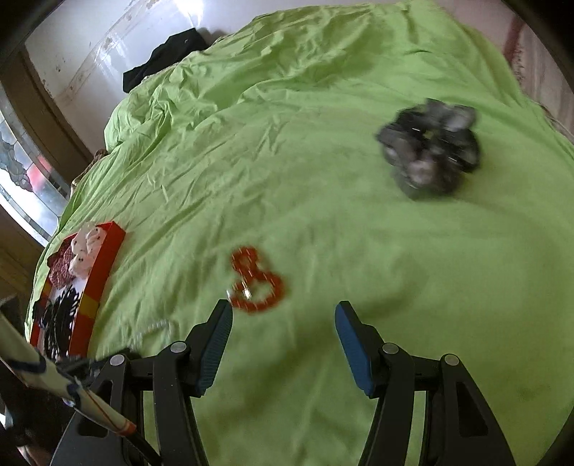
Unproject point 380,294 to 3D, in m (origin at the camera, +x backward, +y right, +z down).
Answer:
(-0.129, 0.062, 0.030)

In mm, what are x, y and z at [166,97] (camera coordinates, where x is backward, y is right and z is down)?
(-383, -279, -359)

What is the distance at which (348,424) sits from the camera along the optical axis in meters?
0.090

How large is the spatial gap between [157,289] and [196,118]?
0.394 metres

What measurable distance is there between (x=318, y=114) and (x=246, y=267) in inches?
9.82

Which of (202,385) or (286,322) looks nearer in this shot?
(202,385)

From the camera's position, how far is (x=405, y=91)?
0.744 ft

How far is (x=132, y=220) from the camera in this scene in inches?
11.03

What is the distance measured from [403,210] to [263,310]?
0.130m

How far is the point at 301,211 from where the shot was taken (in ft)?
0.615

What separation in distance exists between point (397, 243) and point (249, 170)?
0.177m

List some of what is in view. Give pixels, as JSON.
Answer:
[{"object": "red bracelet", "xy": [257, 281]}]

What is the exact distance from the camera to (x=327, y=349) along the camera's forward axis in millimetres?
121

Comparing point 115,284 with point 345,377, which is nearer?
point 345,377

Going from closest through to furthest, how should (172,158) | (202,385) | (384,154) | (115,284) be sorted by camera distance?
1. (202,385)
2. (384,154)
3. (115,284)
4. (172,158)

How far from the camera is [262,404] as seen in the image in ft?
0.363

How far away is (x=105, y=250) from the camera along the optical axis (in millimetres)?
230

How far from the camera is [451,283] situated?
4.41 inches
